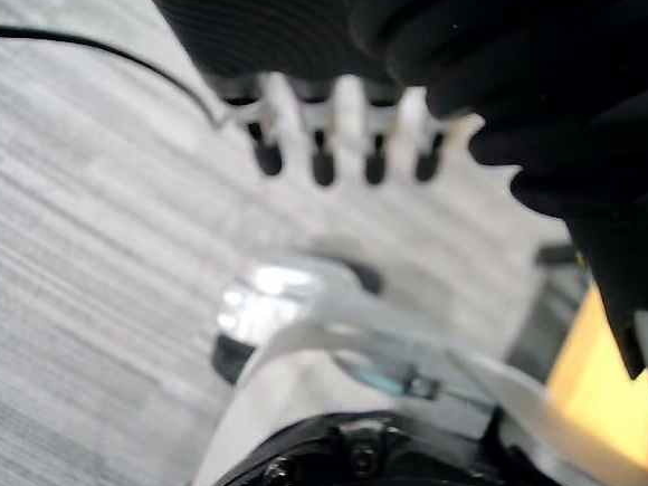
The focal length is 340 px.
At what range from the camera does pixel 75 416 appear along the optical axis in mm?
461

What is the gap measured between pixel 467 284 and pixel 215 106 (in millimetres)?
498

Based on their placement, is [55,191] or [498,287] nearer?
[55,191]

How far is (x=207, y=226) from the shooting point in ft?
1.64

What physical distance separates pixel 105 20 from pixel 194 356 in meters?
0.51

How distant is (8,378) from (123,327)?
152 millimetres

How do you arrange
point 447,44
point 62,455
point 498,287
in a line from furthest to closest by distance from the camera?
point 498,287 → point 62,455 → point 447,44

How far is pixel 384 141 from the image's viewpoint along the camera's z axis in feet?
0.49

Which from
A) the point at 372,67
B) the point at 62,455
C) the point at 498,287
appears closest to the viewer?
the point at 372,67

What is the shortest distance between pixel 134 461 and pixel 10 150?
461mm

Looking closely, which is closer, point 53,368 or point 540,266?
point 53,368

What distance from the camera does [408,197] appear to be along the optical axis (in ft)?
1.89

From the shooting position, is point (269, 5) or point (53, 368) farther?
point (53, 368)

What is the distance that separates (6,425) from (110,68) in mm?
506

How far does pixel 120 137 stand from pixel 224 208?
0.17 m

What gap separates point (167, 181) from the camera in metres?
0.49

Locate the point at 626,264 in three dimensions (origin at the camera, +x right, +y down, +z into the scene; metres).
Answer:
(0.049, 0.003, 0.053)

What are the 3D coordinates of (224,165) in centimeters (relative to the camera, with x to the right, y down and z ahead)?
(-14.8, -11.4, 50.7)

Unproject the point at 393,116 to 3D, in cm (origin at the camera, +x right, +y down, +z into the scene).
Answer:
(2.6, -4.7, 12.6)

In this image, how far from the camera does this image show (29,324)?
1.500ft

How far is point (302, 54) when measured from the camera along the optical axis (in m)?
0.08

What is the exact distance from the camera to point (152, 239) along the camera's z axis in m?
0.49

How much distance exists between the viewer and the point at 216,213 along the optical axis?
503mm
